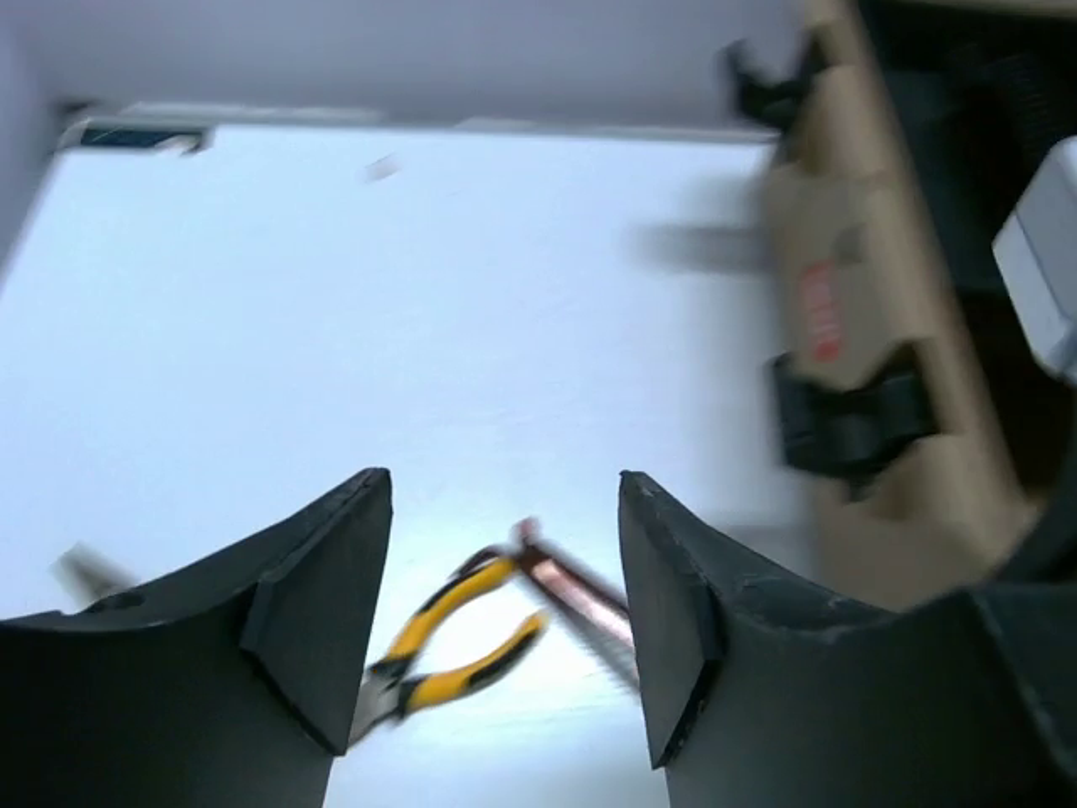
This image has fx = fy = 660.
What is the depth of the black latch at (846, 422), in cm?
28.0
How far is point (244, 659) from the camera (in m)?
0.076
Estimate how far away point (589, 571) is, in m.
0.404
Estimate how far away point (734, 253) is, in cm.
55.3
